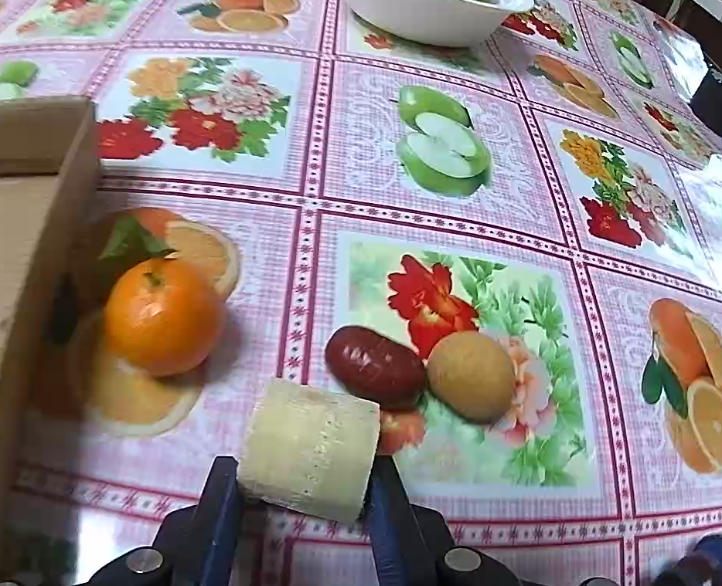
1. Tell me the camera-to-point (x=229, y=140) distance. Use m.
around 0.20 meters
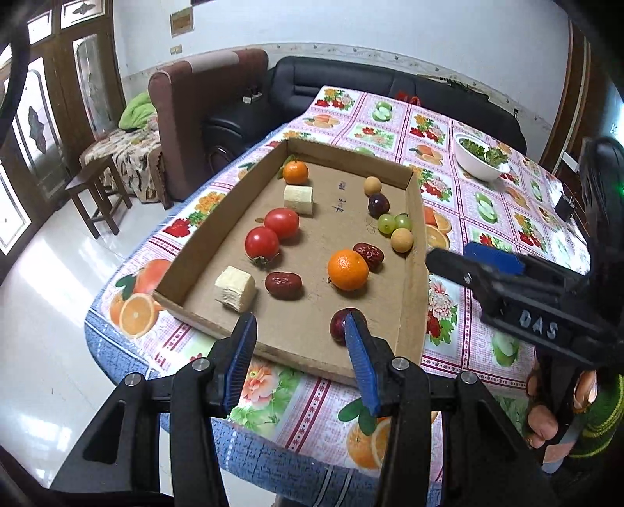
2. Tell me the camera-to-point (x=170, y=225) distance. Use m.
around 0.26 meters
